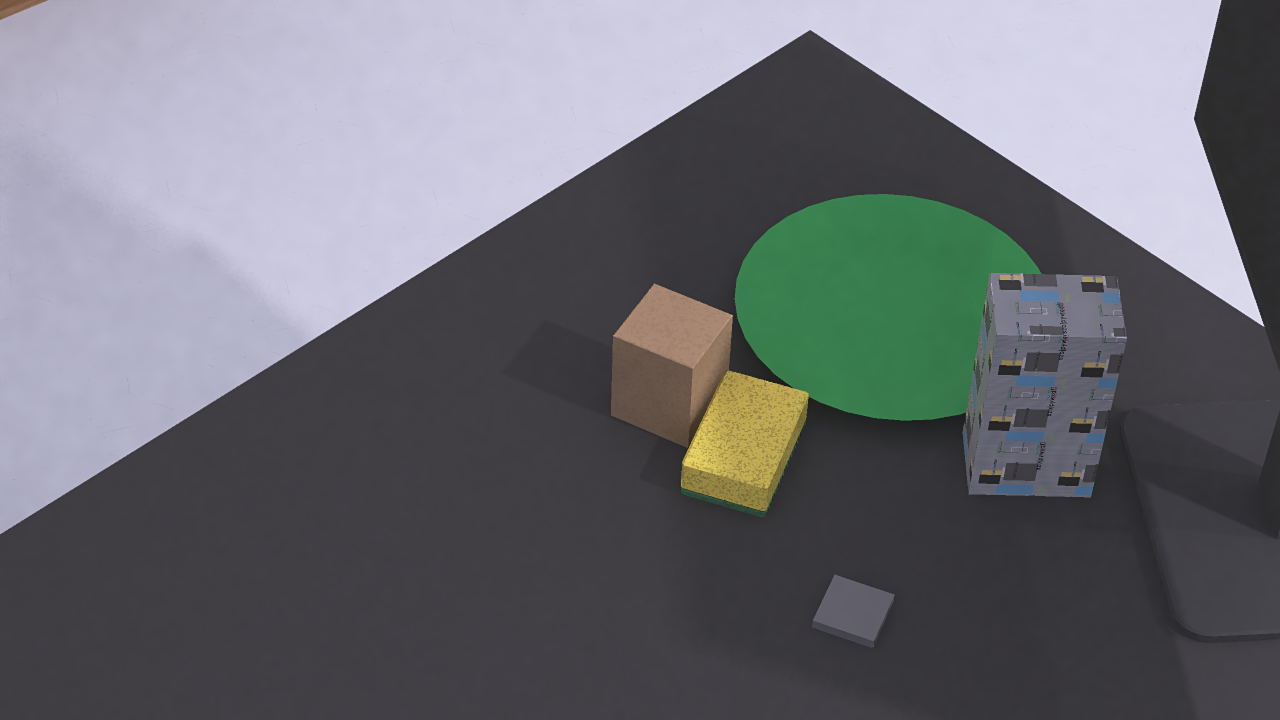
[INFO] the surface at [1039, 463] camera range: 1.94 m
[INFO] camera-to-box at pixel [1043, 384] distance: 1.88 m
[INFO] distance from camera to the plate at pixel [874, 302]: 2.10 m
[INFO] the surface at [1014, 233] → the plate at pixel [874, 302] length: 0.15 m
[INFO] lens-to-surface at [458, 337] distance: 2.06 m
